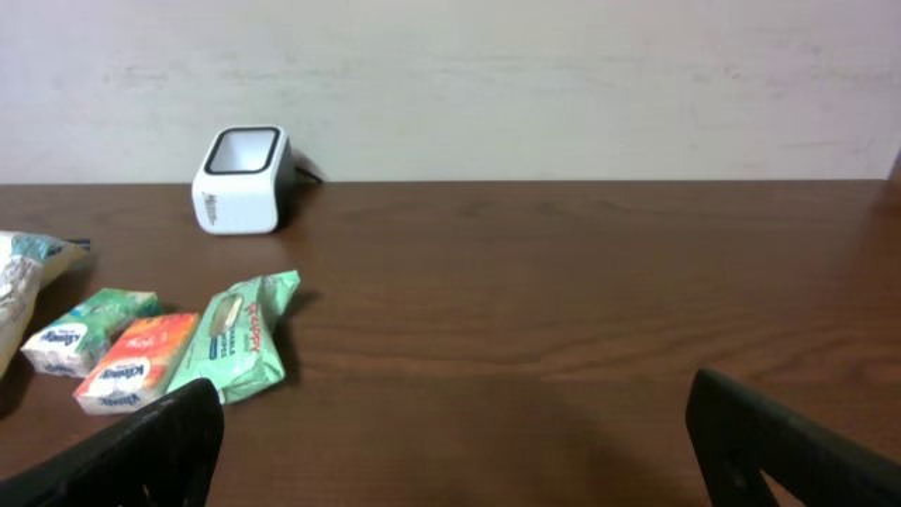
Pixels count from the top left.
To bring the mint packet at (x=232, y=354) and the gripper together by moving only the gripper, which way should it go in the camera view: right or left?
Left.
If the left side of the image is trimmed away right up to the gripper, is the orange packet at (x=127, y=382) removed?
Yes.
